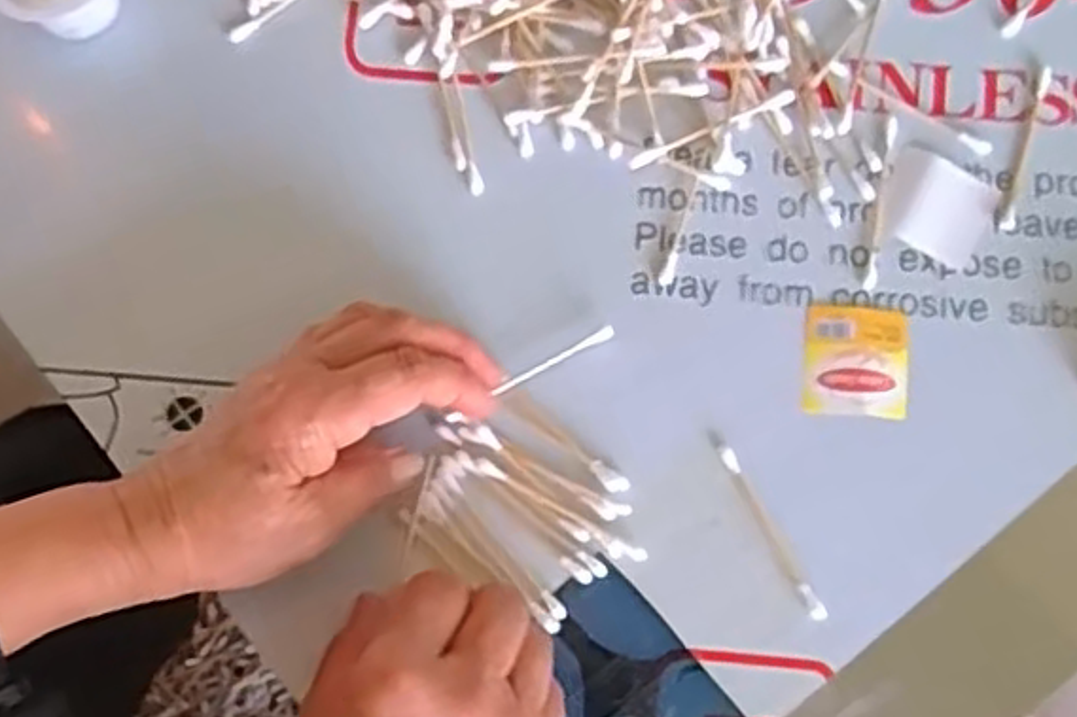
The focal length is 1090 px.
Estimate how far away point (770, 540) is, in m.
0.41
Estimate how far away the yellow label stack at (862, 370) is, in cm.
42.5
